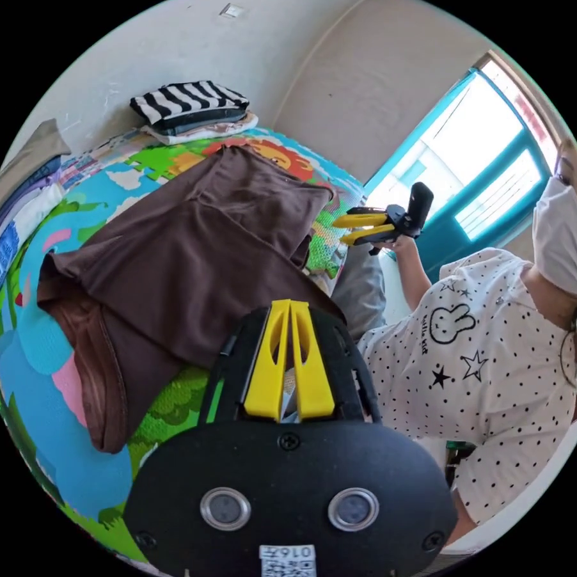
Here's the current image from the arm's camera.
The picture puts the dark brown long sleeve at column 196, row 254 at a depth of 0.27 m.
From the viewpoint of this photo, pixel column 367, row 340 is 0.51 m away.
Comparing how far pixel column 266, row 260 and pixel column 304, row 141 are from the camera, the nearer is pixel column 266, row 260.
Pixel column 171, row 189 is at a depth of 0.33 m.
